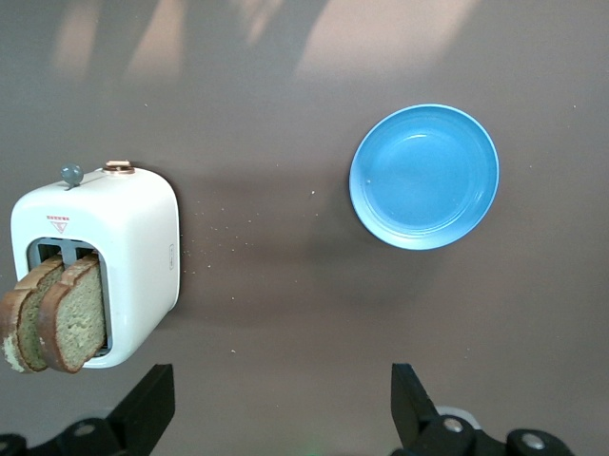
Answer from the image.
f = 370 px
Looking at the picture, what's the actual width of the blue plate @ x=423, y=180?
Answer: 19.8 cm.
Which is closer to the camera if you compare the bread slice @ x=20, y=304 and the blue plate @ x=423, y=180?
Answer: The bread slice.
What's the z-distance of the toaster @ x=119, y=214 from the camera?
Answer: 39.7 cm.
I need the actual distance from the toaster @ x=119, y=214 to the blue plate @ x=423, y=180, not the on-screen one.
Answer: 38.8 cm.
